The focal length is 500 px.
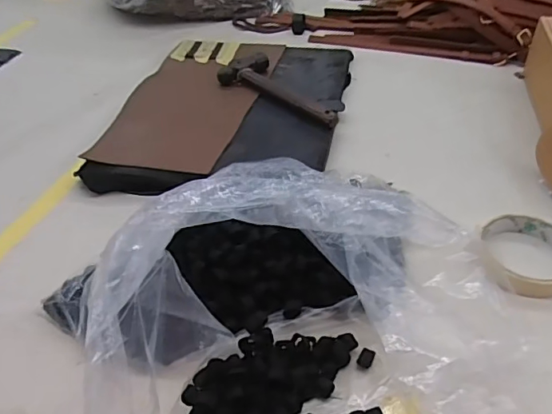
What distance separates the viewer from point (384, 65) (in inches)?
29.61

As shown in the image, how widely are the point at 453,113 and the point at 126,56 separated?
490 millimetres

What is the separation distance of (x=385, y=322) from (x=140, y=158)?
13.28 inches

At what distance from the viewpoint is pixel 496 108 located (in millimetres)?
653

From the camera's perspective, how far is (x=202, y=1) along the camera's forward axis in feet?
2.951

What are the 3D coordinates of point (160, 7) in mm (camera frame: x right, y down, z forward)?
(-209, -362, 907)

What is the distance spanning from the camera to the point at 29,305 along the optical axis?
426mm

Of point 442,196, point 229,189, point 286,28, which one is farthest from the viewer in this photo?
point 286,28

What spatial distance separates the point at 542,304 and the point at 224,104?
1.447ft

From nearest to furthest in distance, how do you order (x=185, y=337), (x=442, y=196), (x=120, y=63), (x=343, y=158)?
(x=185, y=337) < (x=442, y=196) < (x=343, y=158) < (x=120, y=63)

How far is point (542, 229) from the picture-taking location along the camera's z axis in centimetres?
46.7

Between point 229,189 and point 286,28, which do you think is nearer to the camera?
point 229,189

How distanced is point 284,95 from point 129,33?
0.354 meters

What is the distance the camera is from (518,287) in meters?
0.418

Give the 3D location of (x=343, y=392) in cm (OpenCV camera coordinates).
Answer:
(4.7, 13.1, 35.0)

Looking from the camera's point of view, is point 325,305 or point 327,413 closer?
point 327,413

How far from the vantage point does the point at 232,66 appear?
2.224ft

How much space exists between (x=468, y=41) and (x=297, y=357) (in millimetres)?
642

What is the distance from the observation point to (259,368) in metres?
0.347

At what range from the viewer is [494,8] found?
2.574 feet

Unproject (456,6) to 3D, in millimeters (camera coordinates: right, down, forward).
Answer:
(293, -324, 802)

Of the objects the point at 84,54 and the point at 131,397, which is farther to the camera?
the point at 84,54

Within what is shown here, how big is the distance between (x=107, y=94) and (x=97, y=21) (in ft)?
0.870
